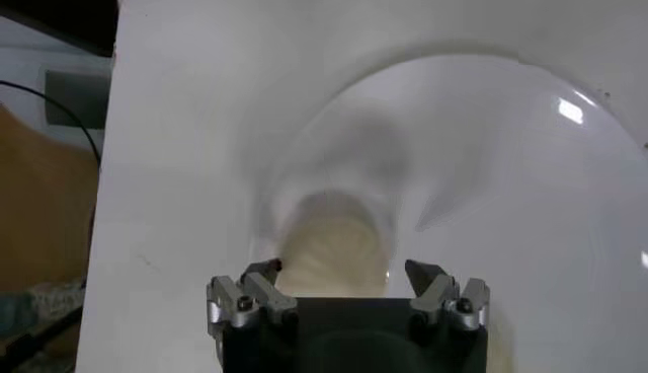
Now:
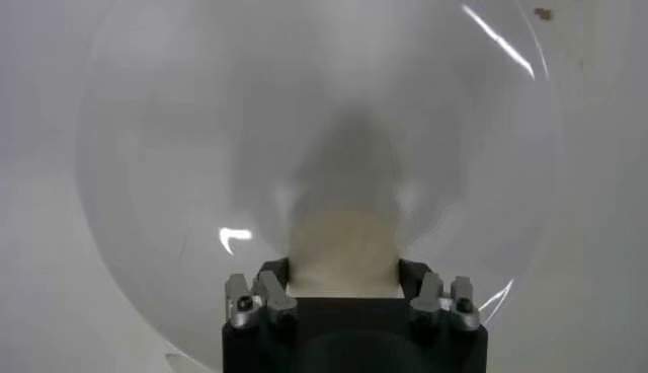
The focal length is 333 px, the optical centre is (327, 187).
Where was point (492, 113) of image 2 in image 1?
[607, 236]
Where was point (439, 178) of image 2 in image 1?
[553, 291]
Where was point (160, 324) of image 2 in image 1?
out of view
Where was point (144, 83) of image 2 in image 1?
[307, 198]
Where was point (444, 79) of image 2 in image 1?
[562, 203]
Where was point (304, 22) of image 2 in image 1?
[441, 150]
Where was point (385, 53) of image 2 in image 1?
[509, 178]
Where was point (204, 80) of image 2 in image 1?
[352, 195]
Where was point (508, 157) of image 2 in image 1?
[622, 278]
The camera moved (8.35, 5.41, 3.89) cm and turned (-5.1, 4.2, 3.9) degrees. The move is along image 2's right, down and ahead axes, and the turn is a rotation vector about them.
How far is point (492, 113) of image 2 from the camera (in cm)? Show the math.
Match in image 1: (607, 236)
Lens distortion: small
With the camera's turn undone = (607, 236) rotated by (5.1, -4.2, -3.9) degrees = (568, 187)
Disparity in x = 568 - 492 = 76 px
Pixels from centre = 568 - 327 = 241 px
Depth = (focal length * move right - pixels from centre * move ahead) / disparity = (333 * 8.35 - 241 * 3.89) / 76 = (2780.55 - 937.49) / 76 = 1843.06 / 76 = 24.3 cm
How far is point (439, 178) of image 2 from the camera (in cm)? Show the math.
Match in image 1: (553, 291)
Lens distortion: small
With the camera's turn undone = (553, 291) rotated by (5.1, -4.2, -3.9) degrees = (520, 242)
Disparity in x = 520 - 439 = 81 px
Pixels from centre = 520 - 327 = 193 px
Depth = (focal length * move right - pixels from centre * move ahead) / disparity = (333 * 8.35 - 193 * 3.89) / 81 = (2780.55 - 750.77) / 81 = 2029.78 / 81 = 25.1 cm
